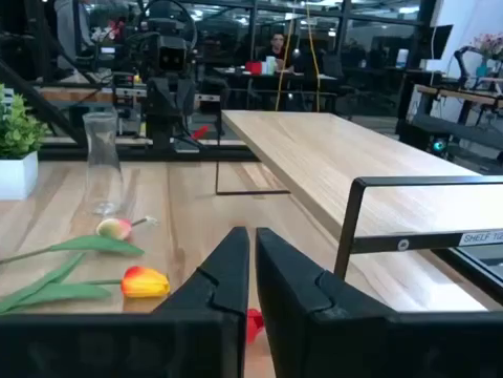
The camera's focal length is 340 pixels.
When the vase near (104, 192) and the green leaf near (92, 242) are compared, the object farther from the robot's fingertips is the vase.
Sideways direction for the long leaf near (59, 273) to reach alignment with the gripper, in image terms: right.
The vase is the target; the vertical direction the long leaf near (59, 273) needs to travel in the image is up.
